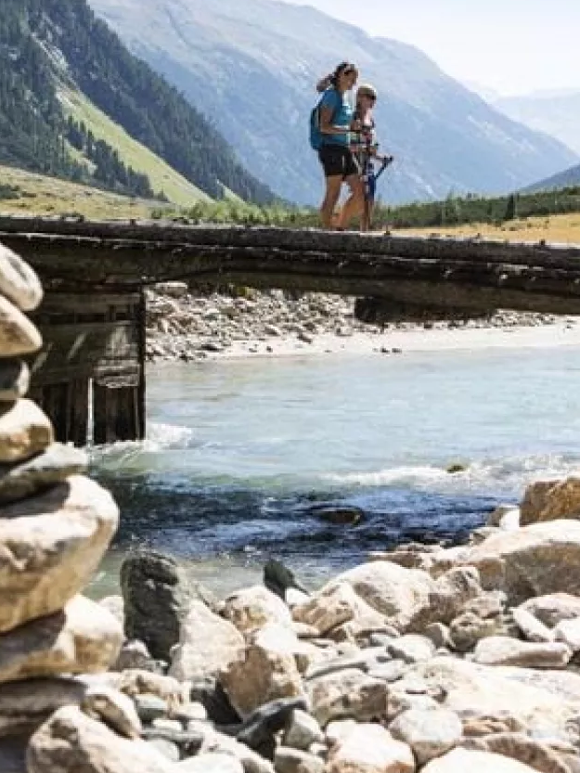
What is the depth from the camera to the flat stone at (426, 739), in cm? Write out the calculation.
Edge pixels: (405, 743), (455, 713)
Real span across the line of sight ≈ 29.8 cm
Span in the image = √((455 − 405)² + (743 − 713)²) = 58 px
Focal length ≈ 1190 px
Distance = focal length × real span ÷ span in the image = 1190 × 29.8 ÷ 58 = 611.4 cm
